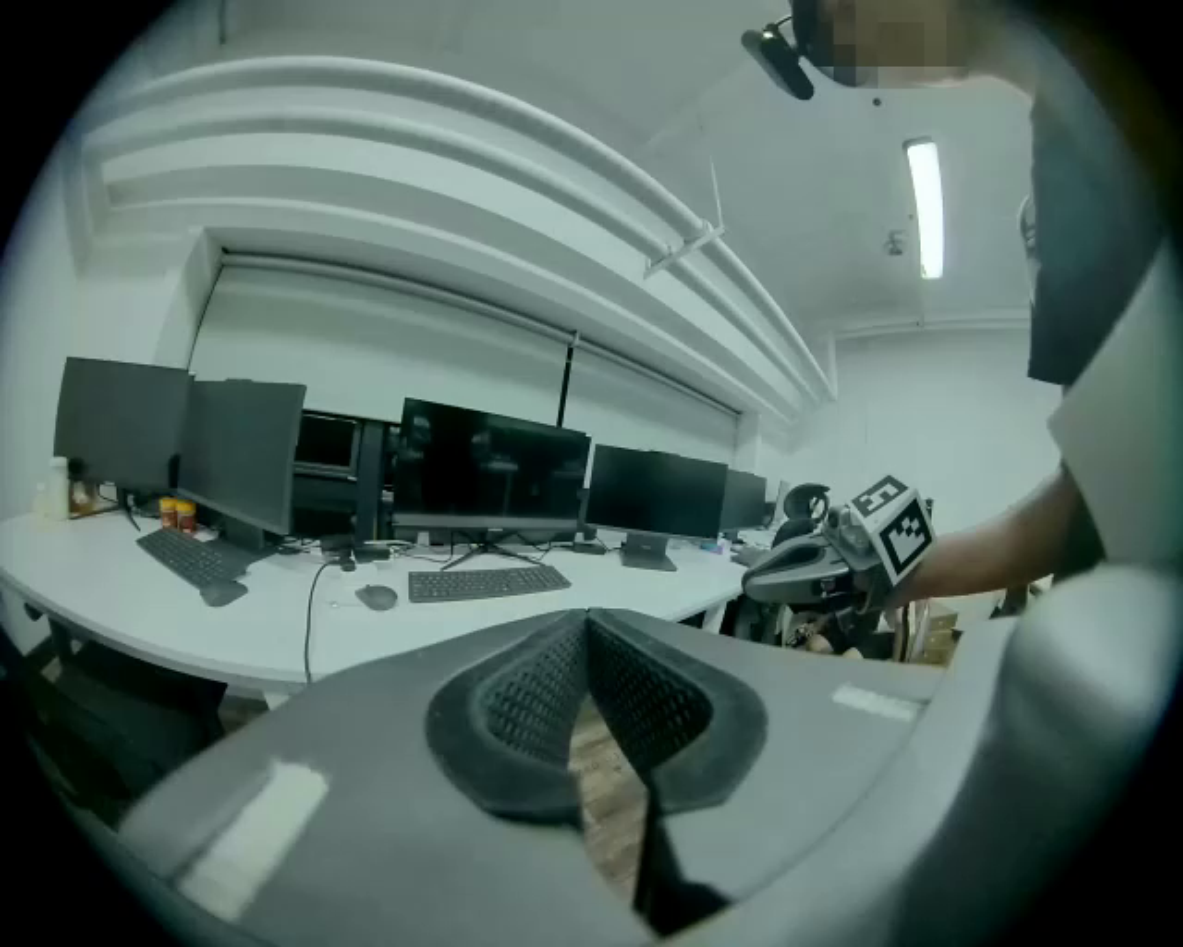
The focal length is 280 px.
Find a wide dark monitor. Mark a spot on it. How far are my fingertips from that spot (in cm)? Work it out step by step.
Where the fingertips would meet: pixel (608, 600), depth ≈ 11.0 cm
Wide dark monitor: pixel (466, 468), depth ≈ 78.5 cm
Ahead = object depth - fingertip depth = 78.5 - 11.0 = 67.5 cm
Right of the fingertips ≈ -37.1 cm
Down from the fingertips ≈ -6.2 cm
Straight-line distance = sqrt(ahead^2 + right^2 + down^2) = sqrt(67.5^2 + (-37.1)^2 + (-6.2)^2) = 77.3 cm
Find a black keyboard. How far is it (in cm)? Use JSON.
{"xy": [483, 583], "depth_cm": 66.6}
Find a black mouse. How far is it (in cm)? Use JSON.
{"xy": [376, 596], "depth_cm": 48.6}
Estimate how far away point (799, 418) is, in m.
2.633
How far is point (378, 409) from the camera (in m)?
0.958
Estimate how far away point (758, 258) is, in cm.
179.2
